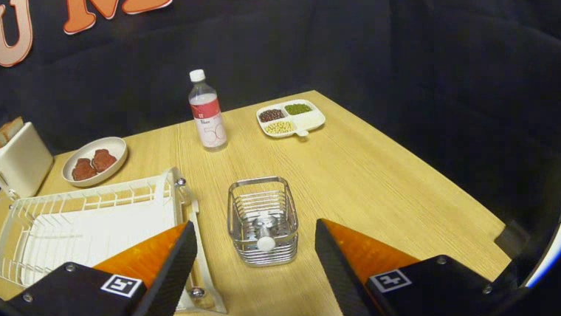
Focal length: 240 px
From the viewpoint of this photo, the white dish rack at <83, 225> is 12.2 in away.
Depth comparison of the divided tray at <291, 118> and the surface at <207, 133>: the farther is the divided tray at <291, 118>.
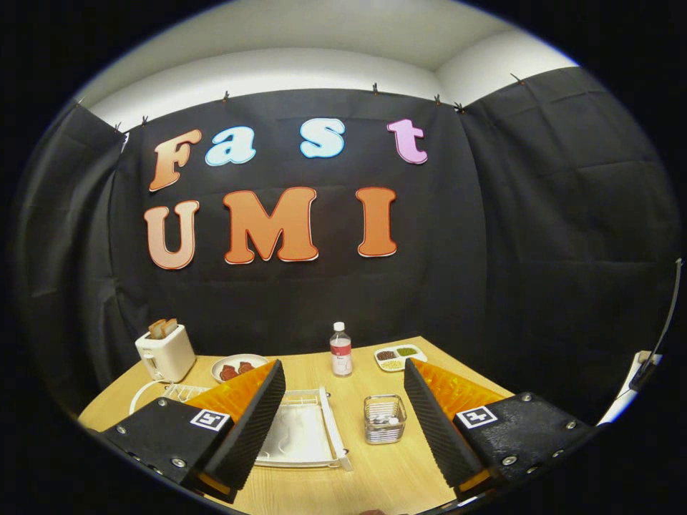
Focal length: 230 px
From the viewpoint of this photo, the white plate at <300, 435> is 12.8 in away.
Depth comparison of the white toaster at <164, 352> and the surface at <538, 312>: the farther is the surface at <538, 312>.
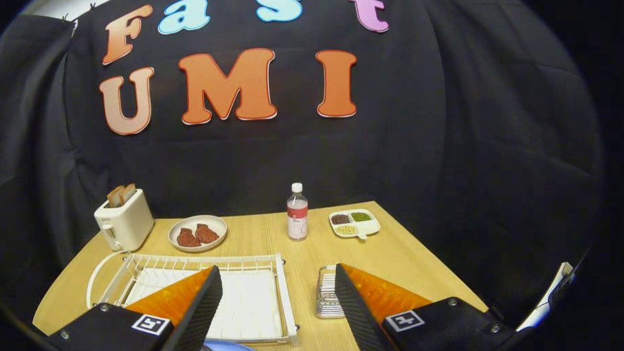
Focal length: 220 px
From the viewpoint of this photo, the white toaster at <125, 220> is 17.7 in away.
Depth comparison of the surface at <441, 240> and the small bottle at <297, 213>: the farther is the surface at <441, 240>.
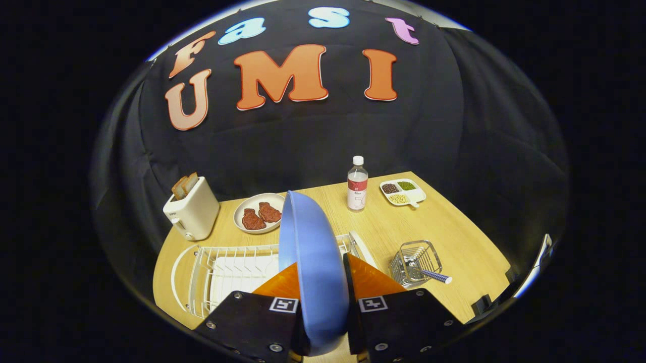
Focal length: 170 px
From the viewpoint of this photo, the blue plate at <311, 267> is 3.3 in away.
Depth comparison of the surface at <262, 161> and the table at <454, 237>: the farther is the surface at <262, 161>.
